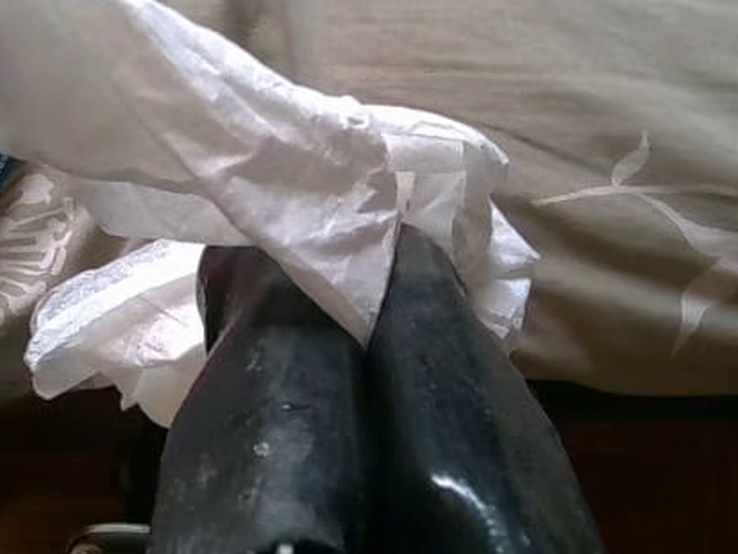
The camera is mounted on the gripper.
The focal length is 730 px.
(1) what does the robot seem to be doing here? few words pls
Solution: picking up crumpled white paper or tissue
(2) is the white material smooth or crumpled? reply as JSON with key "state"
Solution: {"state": "crumpled"}
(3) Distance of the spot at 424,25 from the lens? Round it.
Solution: Estimated at 22 cm.
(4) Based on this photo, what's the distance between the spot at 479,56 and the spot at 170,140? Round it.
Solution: Around 18 cm, point to point.
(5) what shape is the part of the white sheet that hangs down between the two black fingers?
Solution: It comes down to a triangular point.
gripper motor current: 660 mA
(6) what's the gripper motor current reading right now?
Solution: The gripper motor current is 660 mA.
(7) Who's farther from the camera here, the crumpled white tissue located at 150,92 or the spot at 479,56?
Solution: the spot at 479,56
